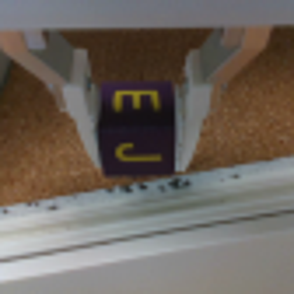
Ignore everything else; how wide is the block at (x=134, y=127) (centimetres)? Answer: 3.4 cm
